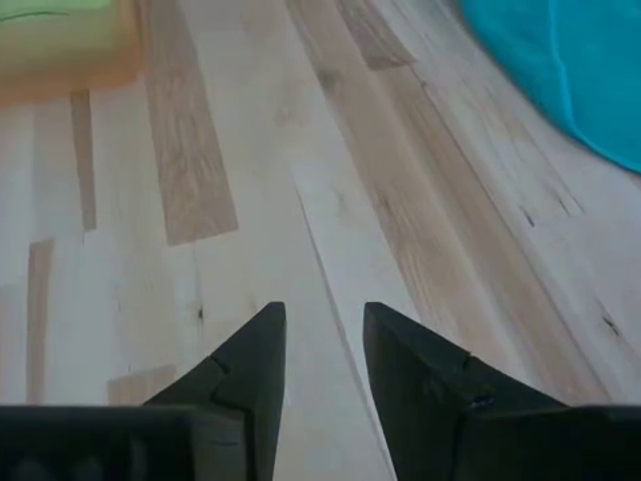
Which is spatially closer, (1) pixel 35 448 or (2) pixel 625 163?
(1) pixel 35 448

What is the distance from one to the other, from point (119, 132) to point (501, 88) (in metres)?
0.291

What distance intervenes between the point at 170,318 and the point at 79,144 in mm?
157

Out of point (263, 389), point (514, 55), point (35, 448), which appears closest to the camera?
point (35, 448)

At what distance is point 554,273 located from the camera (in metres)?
0.270

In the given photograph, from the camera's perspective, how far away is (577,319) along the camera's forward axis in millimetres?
256

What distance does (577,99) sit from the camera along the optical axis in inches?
13.25

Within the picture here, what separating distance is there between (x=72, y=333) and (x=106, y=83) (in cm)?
20.4

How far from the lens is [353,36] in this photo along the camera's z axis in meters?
0.370

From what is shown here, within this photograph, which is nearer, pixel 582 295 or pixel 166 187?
pixel 582 295

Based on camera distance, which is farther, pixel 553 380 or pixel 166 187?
pixel 166 187

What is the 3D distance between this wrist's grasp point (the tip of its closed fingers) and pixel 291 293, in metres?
0.146

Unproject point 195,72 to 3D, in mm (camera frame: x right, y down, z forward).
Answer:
(-101, -135, 342)

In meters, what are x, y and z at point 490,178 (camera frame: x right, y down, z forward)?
(0.114, -0.042, 0.303)

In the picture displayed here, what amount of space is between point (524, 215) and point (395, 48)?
0.573ft

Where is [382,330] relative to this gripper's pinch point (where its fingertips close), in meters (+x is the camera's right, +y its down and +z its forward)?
(0.011, -0.001, -0.021)

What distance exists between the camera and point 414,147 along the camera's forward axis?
0.313m

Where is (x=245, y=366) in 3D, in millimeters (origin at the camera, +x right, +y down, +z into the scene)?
(-12, 20, 69)

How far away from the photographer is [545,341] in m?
0.249

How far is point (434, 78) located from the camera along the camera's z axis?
1.143ft

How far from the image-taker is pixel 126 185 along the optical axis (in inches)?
11.27

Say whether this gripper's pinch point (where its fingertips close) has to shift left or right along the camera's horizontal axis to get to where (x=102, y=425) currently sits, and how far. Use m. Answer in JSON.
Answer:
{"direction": "left", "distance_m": 0.019}

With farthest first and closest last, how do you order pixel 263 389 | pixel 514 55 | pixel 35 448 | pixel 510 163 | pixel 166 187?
1. pixel 514 55
2. pixel 510 163
3. pixel 166 187
4. pixel 263 389
5. pixel 35 448

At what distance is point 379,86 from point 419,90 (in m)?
0.031

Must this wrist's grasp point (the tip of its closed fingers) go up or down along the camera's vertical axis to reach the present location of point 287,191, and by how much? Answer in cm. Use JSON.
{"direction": "up", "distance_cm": 5.2}

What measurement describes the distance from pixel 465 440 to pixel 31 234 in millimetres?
293

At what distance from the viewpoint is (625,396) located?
23.7 centimetres
